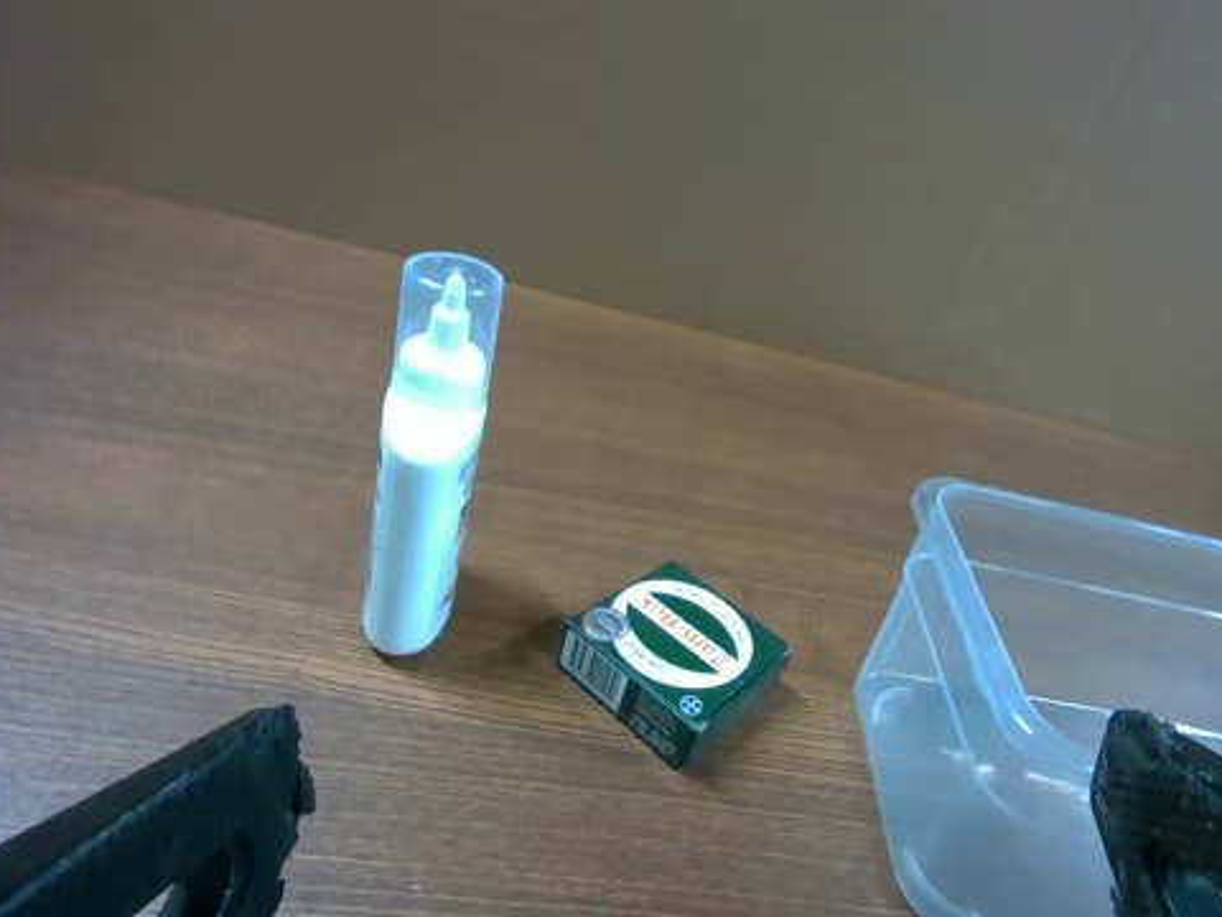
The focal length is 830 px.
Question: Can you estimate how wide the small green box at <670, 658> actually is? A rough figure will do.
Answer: 0.07 m

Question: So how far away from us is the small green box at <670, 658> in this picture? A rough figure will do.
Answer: 0.30 m

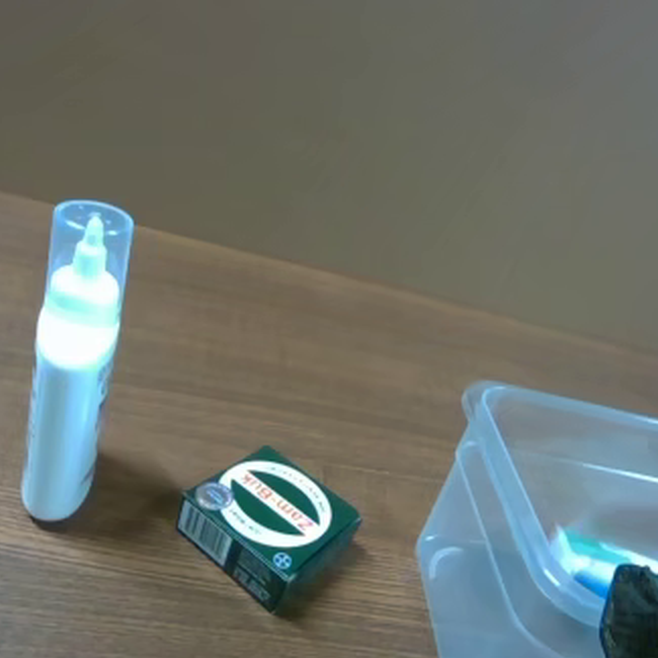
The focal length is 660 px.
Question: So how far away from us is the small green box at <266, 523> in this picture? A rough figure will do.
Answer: 0.30 m

